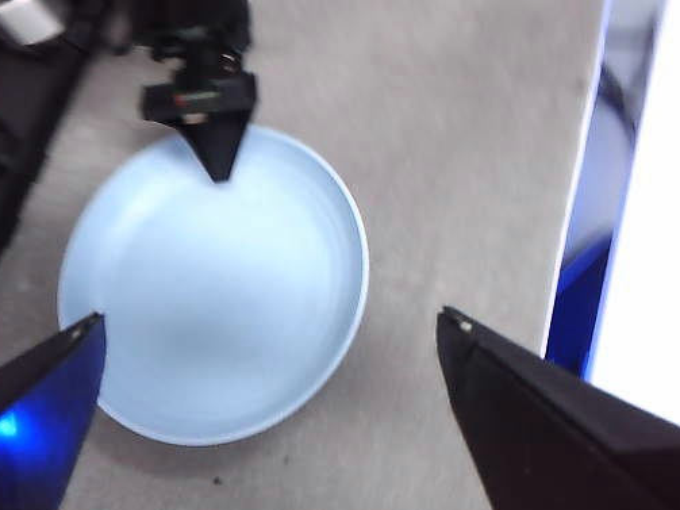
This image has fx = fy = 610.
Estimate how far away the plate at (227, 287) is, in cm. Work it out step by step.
Actual size ≈ 19.8 cm
Edge pixels: (151, 145), (282, 420)
Size in the image = √((282 − 151)² + (420 − 145)²) = 305 px
Distance from the camera = focal length × actual size ÷ size in the image = 610 × 19.8 ÷ 305 = 39.6 cm
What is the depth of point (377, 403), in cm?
34.4
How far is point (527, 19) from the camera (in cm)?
40.0
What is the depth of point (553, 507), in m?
0.09
